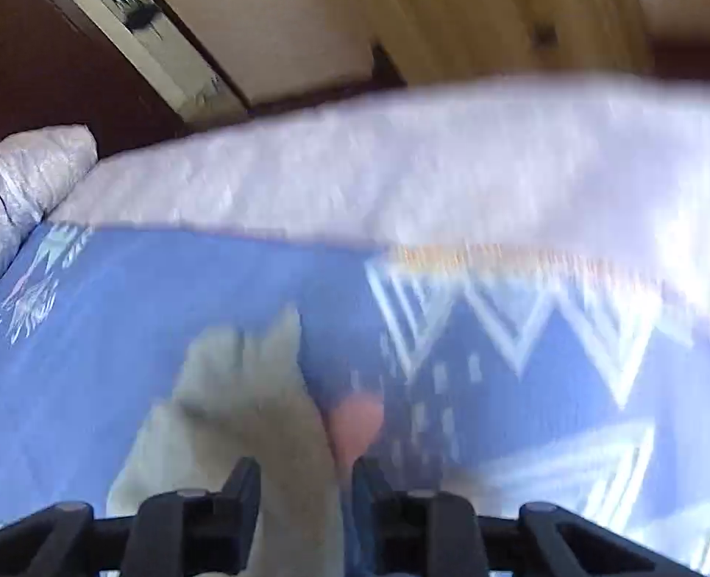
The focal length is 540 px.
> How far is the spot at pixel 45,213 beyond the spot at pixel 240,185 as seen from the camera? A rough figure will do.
41 centimetres
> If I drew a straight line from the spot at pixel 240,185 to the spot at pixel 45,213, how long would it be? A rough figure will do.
61 centimetres
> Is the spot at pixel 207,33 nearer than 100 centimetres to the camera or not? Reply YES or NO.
NO
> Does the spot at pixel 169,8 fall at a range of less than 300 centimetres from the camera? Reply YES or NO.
YES
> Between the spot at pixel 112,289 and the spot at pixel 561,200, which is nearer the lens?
The spot at pixel 561,200
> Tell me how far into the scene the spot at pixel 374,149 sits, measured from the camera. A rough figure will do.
36 centimetres
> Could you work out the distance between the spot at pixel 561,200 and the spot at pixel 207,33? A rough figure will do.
201 centimetres
